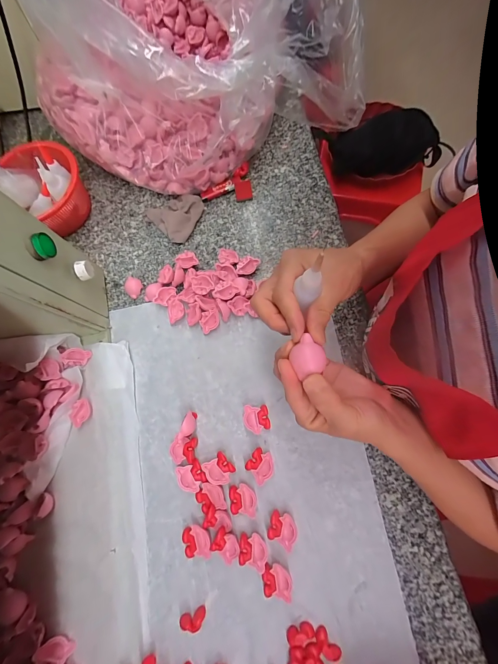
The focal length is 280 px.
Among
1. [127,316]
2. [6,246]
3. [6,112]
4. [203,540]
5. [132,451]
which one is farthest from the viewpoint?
[6,112]

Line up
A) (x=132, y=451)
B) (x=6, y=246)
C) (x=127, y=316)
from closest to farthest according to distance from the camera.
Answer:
(x=6, y=246) < (x=132, y=451) < (x=127, y=316)

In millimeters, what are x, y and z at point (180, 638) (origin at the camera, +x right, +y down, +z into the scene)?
(-81, 362, 327)

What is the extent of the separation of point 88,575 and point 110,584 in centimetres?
3.0

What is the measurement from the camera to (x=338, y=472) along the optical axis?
0.35m

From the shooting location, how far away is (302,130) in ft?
1.61

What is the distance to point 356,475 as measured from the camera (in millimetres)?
349

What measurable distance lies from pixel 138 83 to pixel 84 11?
8.9 centimetres

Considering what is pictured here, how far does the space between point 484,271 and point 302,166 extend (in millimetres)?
373

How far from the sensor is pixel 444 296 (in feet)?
0.75

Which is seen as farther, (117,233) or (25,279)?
(117,233)

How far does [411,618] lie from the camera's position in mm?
312

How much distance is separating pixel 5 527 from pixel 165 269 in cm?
38.5

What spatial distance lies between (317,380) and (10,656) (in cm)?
46.3

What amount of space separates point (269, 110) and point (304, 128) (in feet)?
0.29

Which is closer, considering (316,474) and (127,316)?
(316,474)

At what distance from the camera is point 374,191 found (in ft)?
2.38

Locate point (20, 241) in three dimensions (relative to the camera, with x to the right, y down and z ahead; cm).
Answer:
(-23.8, -9.5, 28.9)

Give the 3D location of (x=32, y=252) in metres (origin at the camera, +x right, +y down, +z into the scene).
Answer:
(-0.235, -0.086, 0.300)

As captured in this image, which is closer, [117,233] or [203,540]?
[203,540]

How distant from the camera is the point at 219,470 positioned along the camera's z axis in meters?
0.36

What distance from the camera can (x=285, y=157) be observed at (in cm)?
48.4

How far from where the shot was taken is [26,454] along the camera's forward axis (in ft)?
1.15
